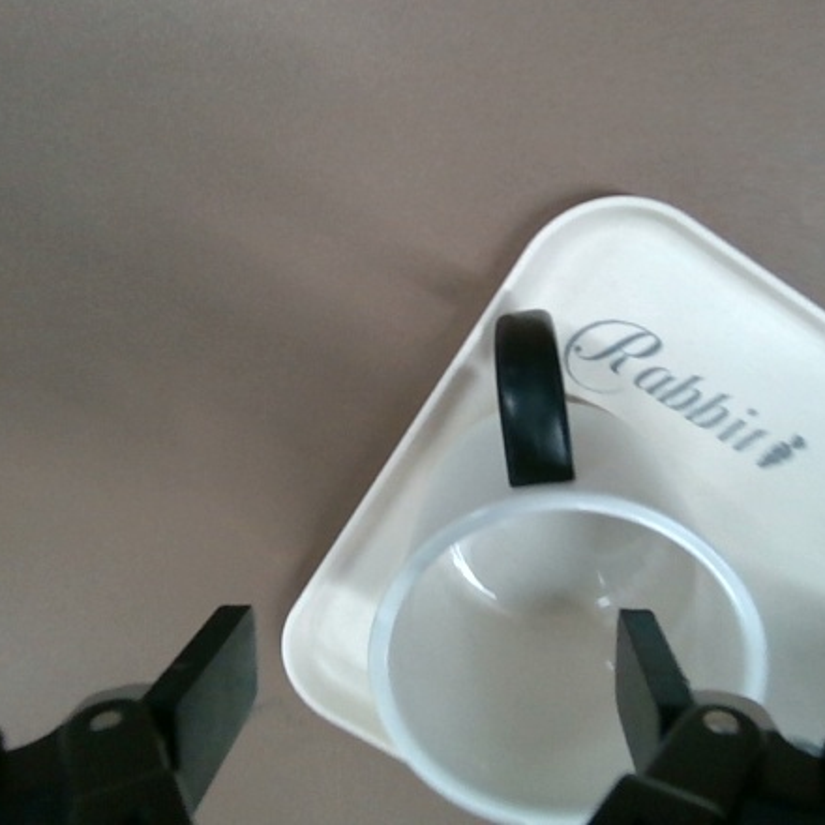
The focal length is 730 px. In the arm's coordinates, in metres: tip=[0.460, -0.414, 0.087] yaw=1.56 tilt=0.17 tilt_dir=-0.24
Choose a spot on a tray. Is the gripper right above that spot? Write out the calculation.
Tray: pixel (812, 525)
Where the gripper would land: (461, 489)
Offset right in the picture ≈ 0.123 m
Offset up in the picture ≈ -0.014 m
Picture right, in the arm's axes = (cos(yaw), sin(yaw)) = (cos(1.56), sin(1.56)) = (0.011, 1.000)
Picture up, in the arm's axes = (-sin(yaw), cos(yaw)) = (-1.000, 0.011)
Move = offset right · picture right + offset up · picture up = 0.123 · (0.011, 1.000) + (-0.014) · (-1.000, 0.011) = (0.015, 0.123) m
New position = tip + move = (0.460, -0.414) + (0.015, 0.123) = (0.475, -0.291) m
Length of the move = √(0.015² + 0.123²) = 0.124 m
Lined up (within 0.02 m)? 0.124 ≥ 0.02, so no
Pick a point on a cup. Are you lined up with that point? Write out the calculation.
Cup: pixel (533, 659)
Where the gripper would land: (461, 489)
Offset right in the picture ≈ 0.025 m
Offset up in the picture ≈ -0.049 m
Picture right, in the arm's axes = (cos(yaw), sin(yaw)) = (cos(1.56), sin(1.56)) = (0.011, 1.000)
Picture up, in the arm's axes = (-sin(yaw), cos(yaw)) = (-1.000, 0.011)
Move = offset right · picture right + offset up · picture up = 0.025 · (0.011, 1.000) + (-0.049) · (-1.000, 0.011) = (0.049, 0.024) m
New position = tip + move = (0.460, -0.414) + (0.049, 0.024) = (0.509, -0.390) m
Length of the move = √(0.049² + 0.024²) = 0.055 m
Lined up (within 0.02 m)? 0.055 ≥ 0.02, so no
